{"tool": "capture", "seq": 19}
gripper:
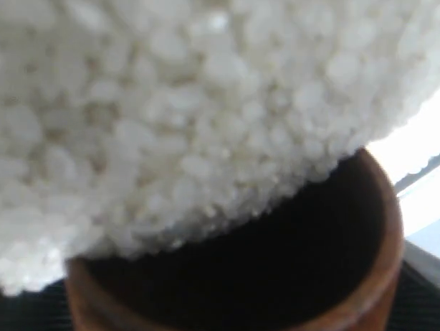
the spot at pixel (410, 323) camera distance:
0.081 m
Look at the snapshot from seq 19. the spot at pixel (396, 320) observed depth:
0.085 m
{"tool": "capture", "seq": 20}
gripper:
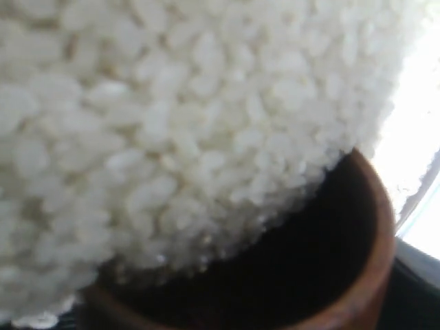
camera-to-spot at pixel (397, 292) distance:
0.078 m
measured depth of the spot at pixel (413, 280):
0.073 m
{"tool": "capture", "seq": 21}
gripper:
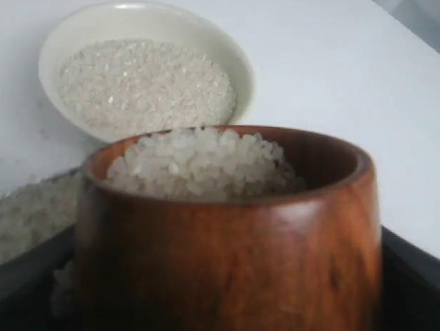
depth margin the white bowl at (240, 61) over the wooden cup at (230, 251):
0.189 m
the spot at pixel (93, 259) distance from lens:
0.074 m
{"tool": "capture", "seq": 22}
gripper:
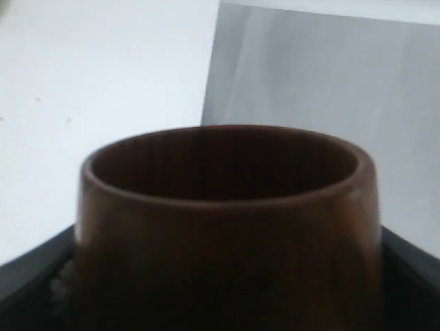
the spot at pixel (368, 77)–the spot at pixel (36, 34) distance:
0.411 m
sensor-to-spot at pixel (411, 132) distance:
0.486 m
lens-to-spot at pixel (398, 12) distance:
0.419 m
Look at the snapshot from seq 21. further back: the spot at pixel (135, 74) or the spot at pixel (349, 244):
The spot at pixel (135, 74)
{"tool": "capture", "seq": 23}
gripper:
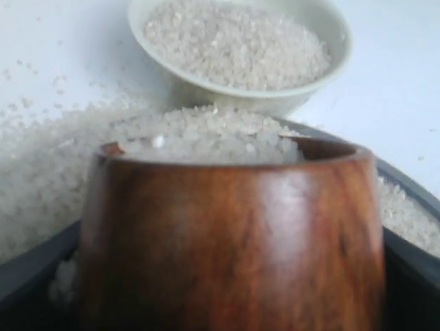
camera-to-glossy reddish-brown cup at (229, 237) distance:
0.065 m
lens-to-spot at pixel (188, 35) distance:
0.205 m
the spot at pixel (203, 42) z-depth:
0.204 m
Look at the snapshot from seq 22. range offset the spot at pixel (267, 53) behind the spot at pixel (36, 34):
0.272 m
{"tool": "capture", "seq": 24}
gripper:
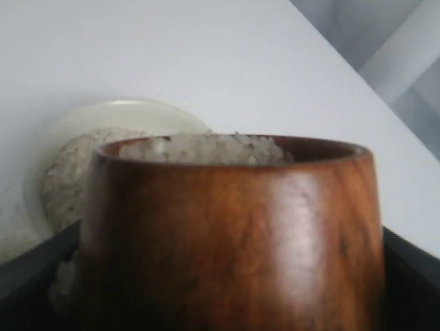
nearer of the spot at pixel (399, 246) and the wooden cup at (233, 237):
The wooden cup at (233, 237)
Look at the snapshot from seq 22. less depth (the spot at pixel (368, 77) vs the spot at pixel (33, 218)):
The spot at pixel (33, 218)
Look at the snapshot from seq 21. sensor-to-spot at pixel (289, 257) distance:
0.065 m
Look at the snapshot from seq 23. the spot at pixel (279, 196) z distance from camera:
0.067 m
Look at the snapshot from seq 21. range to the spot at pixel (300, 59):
0.358 m
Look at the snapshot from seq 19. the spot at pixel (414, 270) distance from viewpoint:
0.078 m
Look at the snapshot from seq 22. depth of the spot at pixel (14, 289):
0.072 m
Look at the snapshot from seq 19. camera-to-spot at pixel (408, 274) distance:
0.079 m
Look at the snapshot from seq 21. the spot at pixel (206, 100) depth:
0.237 m
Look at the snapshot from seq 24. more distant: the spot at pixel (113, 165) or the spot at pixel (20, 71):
The spot at pixel (20, 71)
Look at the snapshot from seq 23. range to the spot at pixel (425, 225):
0.173 m
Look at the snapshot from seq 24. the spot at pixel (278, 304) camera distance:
0.066 m
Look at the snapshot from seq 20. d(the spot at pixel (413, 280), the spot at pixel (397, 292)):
0.007 m
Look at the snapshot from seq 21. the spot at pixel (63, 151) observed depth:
0.232 m
